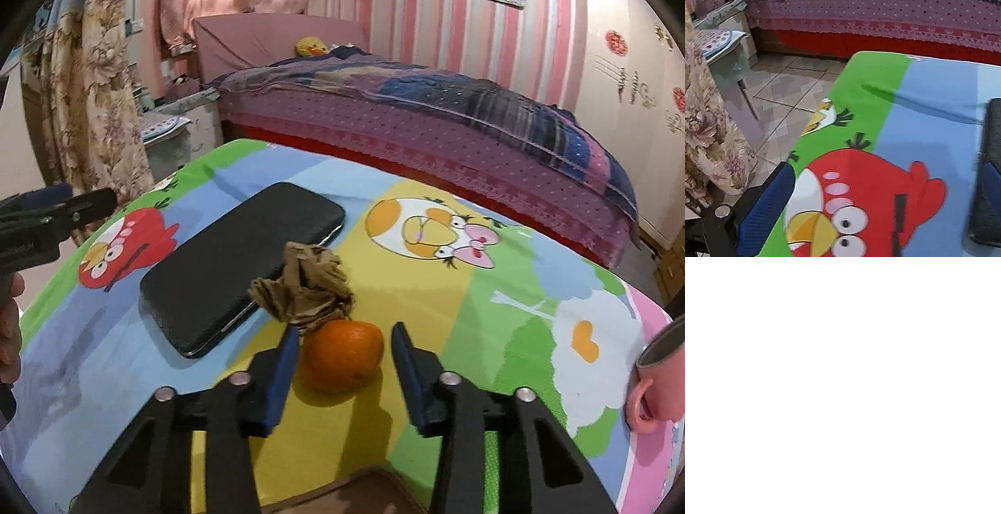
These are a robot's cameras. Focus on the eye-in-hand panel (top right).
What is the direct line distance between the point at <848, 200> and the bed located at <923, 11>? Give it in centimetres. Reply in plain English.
As the crow flies, the point at <848, 200> to the bed located at <923, 11> is 87.1 centimetres.
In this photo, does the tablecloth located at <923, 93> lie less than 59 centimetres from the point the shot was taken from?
Yes
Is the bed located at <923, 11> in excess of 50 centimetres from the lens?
Yes
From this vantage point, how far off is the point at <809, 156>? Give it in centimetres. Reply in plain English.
From the lens, the point at <809, 156> is about 22.4 centimetres away.
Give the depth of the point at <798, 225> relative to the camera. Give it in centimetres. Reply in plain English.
Seen from the camera, the point at <798, 225> lies at a depth of 17.7 centimetres.
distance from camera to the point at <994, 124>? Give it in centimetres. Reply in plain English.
The point at <994, 124> lies at roughly 18.1 centimetres from the camera.
